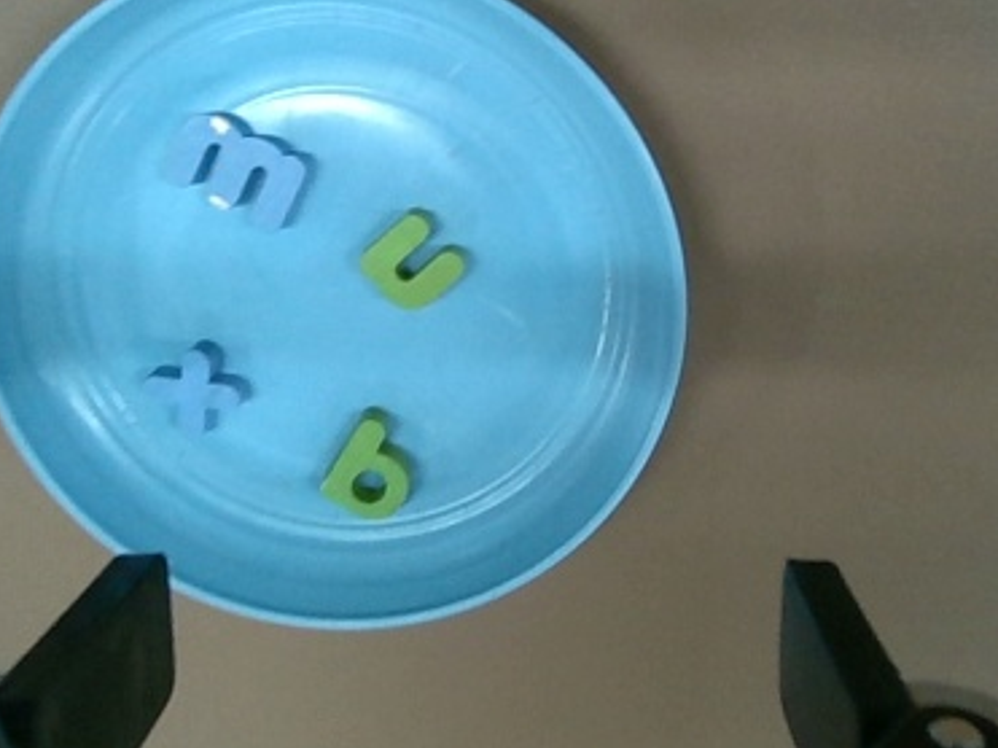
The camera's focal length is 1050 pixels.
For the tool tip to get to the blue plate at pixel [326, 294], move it 0.053 m to the left, 0.029 m up and 0.146 m forward.
